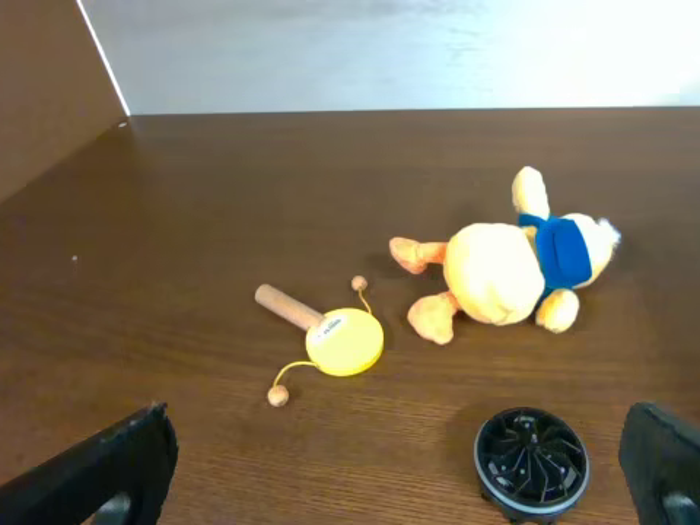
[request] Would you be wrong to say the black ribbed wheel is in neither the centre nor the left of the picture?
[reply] No
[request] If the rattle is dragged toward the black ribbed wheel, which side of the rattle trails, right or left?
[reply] Left
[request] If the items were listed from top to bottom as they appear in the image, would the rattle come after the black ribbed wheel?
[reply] No
